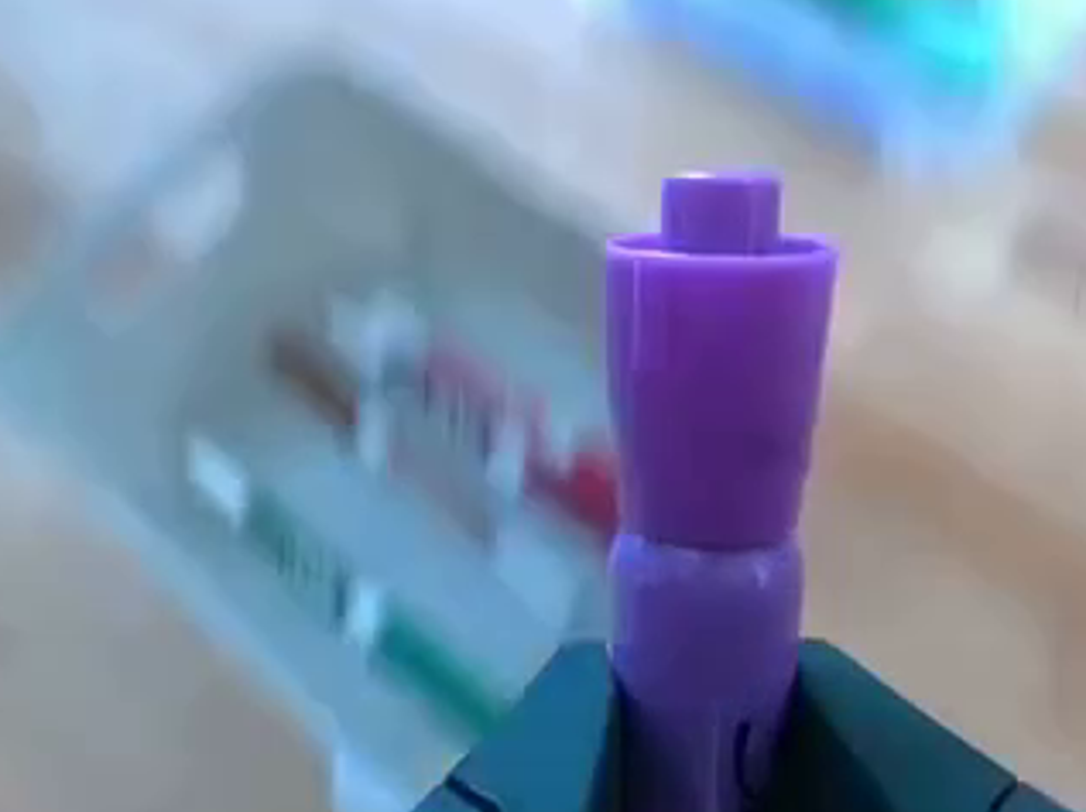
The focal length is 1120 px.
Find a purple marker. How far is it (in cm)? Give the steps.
Pixel: (707, 529)
Edge pixels: (614, 642), (793, 642)
Size in the image = 793 - 614 = 179 px
Physical size ≈ 1.4 cm
Distance from the camera = focal length × physical size / size in the image = 1120 × 1.4 / 179 = 8.8 cm
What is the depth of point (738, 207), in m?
0.084
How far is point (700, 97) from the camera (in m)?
0.385
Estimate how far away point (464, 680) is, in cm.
31.2
